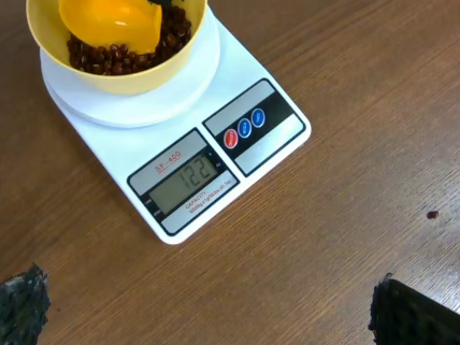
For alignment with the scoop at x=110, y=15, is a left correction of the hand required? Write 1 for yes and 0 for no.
1
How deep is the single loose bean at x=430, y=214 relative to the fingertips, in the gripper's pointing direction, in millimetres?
About 173 millimetres.
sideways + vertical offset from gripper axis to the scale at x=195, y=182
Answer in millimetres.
Left 15 millimetres / down 53 millimetres.
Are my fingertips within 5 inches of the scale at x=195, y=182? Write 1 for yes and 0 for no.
0
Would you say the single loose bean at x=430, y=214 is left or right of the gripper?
Right.
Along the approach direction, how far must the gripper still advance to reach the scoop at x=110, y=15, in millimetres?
About 183 millimetres.
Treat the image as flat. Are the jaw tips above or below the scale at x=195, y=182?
Below.
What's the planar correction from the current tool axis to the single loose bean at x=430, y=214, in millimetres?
Right 179 millimetres / down 87 millimetres.
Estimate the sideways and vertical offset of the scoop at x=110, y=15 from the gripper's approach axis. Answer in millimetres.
Left 70 millimetres / up 64 millimetres.
